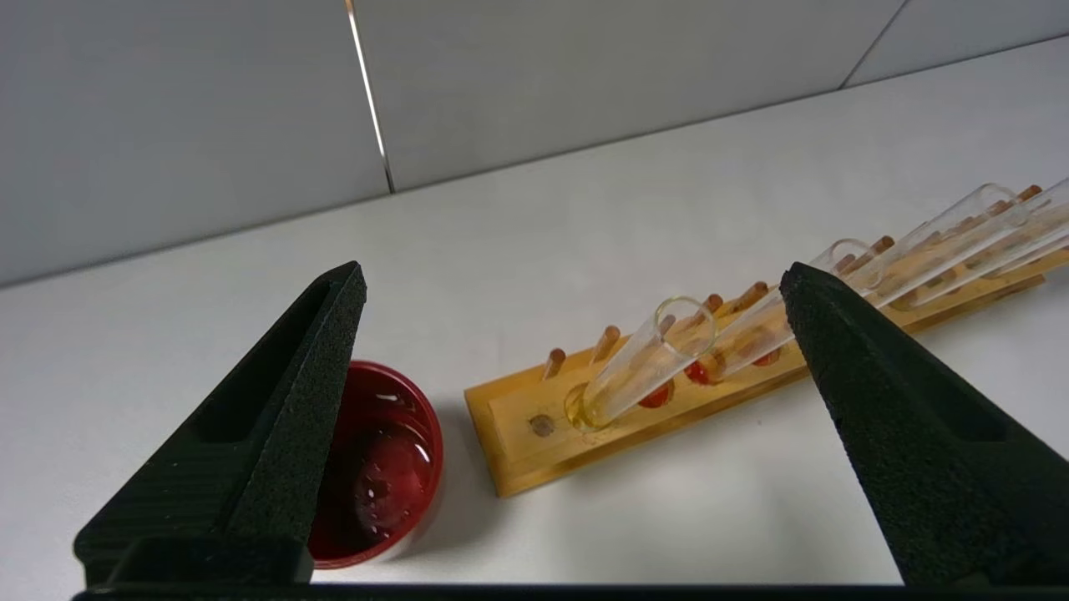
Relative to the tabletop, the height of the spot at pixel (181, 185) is 5.4 cm.
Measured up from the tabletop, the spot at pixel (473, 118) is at 5.8 cm.
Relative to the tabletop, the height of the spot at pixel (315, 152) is 5.8 cm.
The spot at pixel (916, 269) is 8.7 cm above the tabletop.
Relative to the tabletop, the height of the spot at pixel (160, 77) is 12.8 cm.
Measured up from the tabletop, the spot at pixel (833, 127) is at 0.0 cm.
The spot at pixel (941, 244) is 8.7 cm above the tabletop.
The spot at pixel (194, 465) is 24.0 cm above the tabletop.
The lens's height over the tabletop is 31.6 cm.
